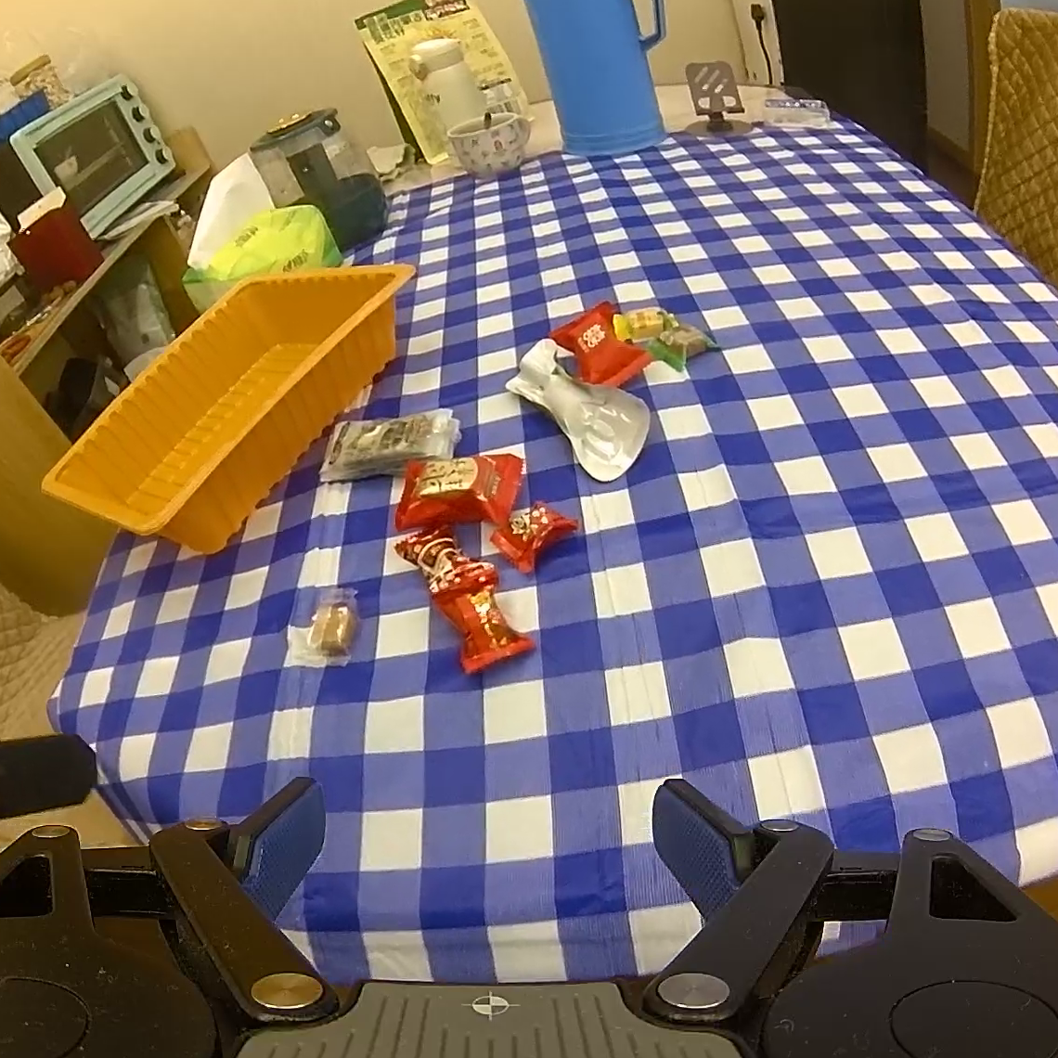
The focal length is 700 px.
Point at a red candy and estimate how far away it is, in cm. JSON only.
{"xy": [539, 524], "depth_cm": 34.5}
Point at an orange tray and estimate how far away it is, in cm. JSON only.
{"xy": [189, 449], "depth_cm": 52.8}
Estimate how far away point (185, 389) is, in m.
0.534
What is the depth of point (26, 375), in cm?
113.9
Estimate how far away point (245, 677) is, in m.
0.364
